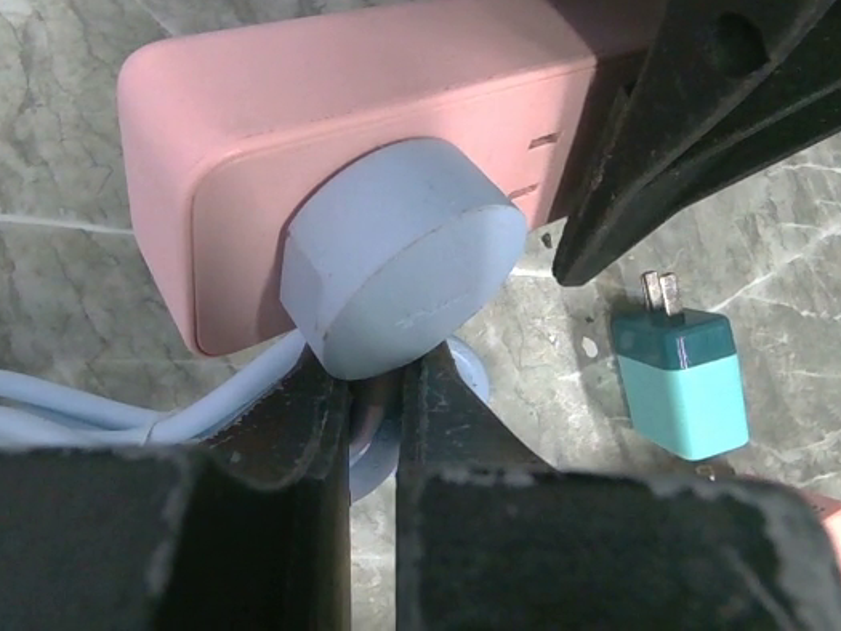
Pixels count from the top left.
<question>Poking the teal adapter so it drifts toward the pink socket strip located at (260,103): left or right side, as the camera sees it?</question>
<answer>Right</answer>
<question>Assuming the pink socket strip and the teal adapter were identical in real size, which would cover more pixels, the teal adapter or the pink socket strip?</question>
<answer>The pink socket strip</answer>
<question>Seen from the camera, is the motion right or left when the hand shifts sideways from where the pink socket strip is to where the teal adapter is?</question>
<answer>Right</answer>
<question>Would the teal adapter lead if the teal adapter and the pink socket strip got reeled in toward the camera together?</question>
<answer>No</answer>
<question>After rotating the image 180 degrees, would the teal adapter be shown lower than the pink socket strip?</question>
<answer>No</answer>
